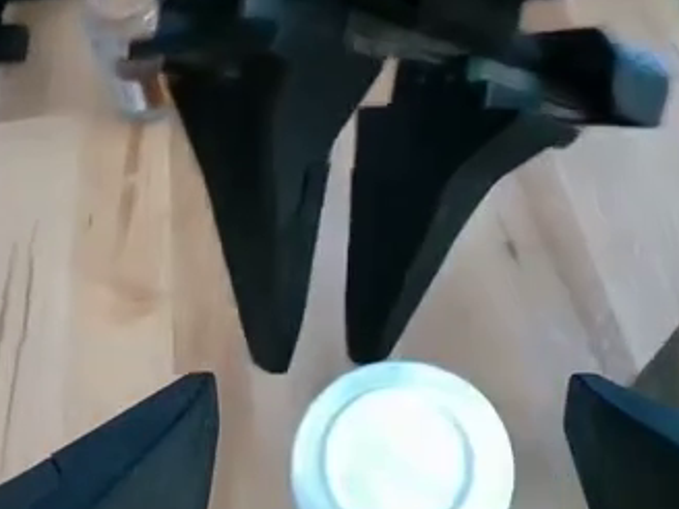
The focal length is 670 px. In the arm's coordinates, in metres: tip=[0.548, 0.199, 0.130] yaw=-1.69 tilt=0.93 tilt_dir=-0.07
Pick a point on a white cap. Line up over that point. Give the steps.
White cap: at (400, 441)
Going straight down, the gripper lands at: (394, 460)
Offset right in the picture ≈ 0.002 m
Offset up in the picture ≈ 0.004 m
Picture right, in the arm's axes = (cos(yaw), sin(yaw)) = (cos(-1.69), sin(-1.69)) = (-0.119, -0.993)
Picture up, in the arm's axes = (-sin(yaw), cos(yaw)) = (0.993, -0.119)
Move = offset right × picture right + offset up × picture up = 0.002 × (-0.119, -0.993) + 0.004 × (0.993, -0.119) = (0.004, -0.002) m
Target = tip + move = (0.548, 0.199) + (0.004, -0.002) = (0.552, 0.197) m
Distance to move = √(0.004² + (-0.002)²) = 0.004 m
Lined up already (within 0.02 m)? 0.004 < 0.02, so yes
